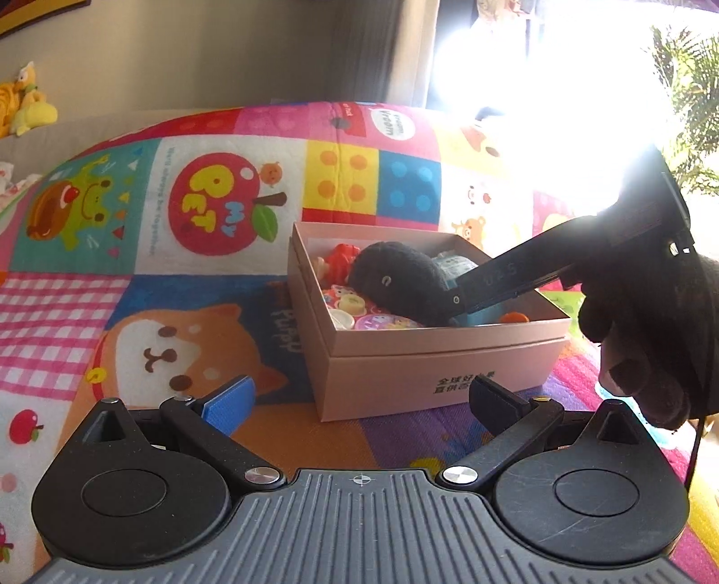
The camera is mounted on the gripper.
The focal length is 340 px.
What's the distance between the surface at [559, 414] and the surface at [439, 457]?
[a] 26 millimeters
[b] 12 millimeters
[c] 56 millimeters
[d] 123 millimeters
[d] 123 millimeters
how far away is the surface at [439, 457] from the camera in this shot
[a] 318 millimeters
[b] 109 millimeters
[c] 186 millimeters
[c] 186 millimeters
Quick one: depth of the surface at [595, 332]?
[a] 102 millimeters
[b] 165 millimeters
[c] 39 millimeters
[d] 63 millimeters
[b] 165 millimeters
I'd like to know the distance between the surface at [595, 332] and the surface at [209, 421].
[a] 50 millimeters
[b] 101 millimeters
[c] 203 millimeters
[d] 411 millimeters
[c] 203 millimeters
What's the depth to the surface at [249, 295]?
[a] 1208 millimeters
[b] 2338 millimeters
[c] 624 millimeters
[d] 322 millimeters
[d] 322 millimeters
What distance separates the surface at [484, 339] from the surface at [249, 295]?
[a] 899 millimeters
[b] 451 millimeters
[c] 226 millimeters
[c] 226 millimeters
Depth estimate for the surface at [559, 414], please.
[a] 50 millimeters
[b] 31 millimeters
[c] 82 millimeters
[c] 82 millimeters
